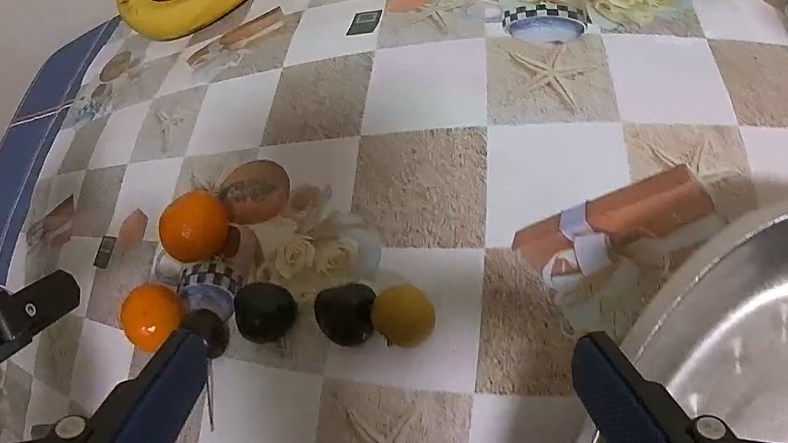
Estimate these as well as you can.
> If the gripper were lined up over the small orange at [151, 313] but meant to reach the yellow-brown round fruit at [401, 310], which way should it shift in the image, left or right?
right
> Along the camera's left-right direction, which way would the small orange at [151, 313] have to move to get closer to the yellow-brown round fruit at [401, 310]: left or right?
right
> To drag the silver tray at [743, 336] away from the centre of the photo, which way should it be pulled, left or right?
right
